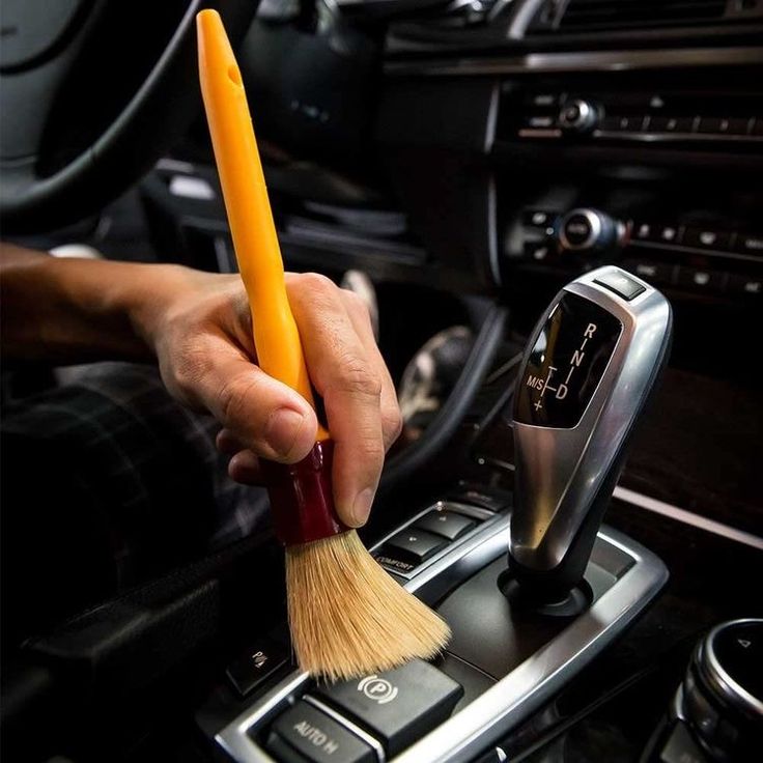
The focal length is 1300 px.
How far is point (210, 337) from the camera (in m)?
0.499
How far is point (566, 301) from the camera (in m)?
0.474
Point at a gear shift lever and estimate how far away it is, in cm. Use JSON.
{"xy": [581, 418], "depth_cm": 45.9}
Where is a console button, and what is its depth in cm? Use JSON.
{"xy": [396, 702], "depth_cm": 43.2}
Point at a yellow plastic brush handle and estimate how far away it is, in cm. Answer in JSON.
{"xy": [249, 209], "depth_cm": 43.7}
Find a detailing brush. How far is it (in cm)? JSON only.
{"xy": [301, 492], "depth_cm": 44.1}
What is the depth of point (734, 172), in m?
0.617
